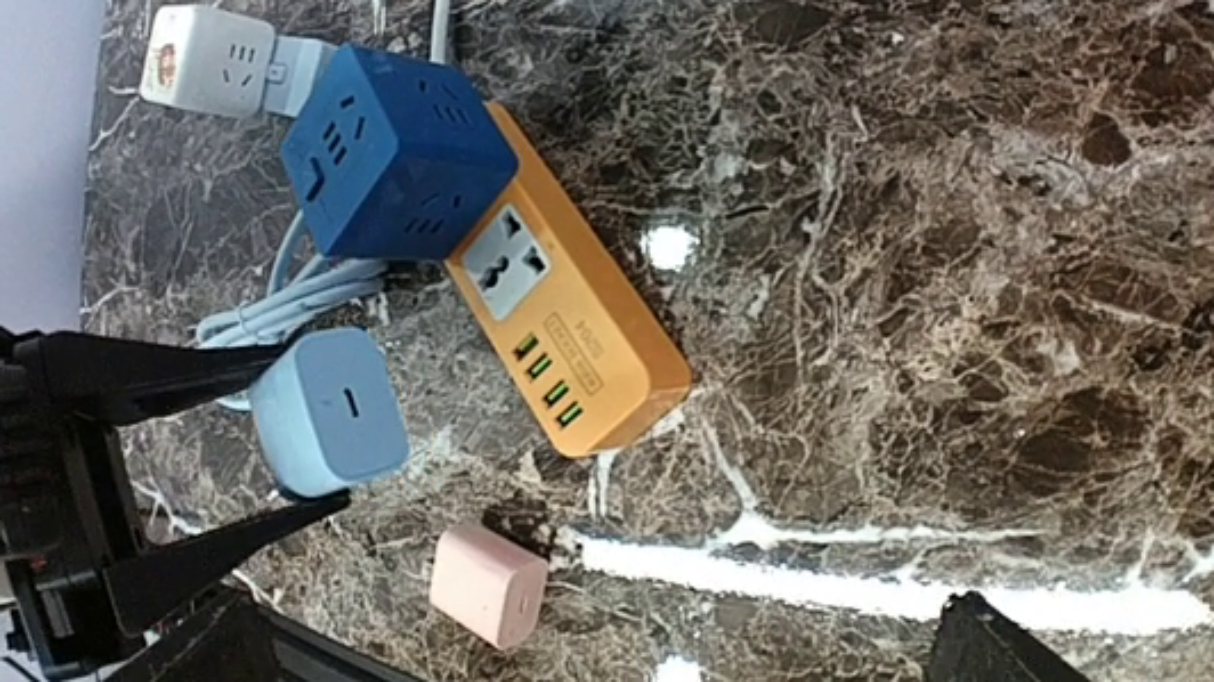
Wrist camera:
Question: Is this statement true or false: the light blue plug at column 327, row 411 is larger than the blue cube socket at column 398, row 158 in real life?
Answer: false

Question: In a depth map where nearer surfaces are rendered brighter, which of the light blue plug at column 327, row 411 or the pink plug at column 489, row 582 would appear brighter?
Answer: the light blue plug

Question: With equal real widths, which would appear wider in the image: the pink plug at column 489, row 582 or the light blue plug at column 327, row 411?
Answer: the light blue plug

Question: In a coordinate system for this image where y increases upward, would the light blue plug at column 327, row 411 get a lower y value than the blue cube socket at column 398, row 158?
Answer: yes

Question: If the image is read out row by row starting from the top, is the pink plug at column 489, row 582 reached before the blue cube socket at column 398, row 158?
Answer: no

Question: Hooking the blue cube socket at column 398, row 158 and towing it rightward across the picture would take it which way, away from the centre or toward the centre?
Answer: toward the centre

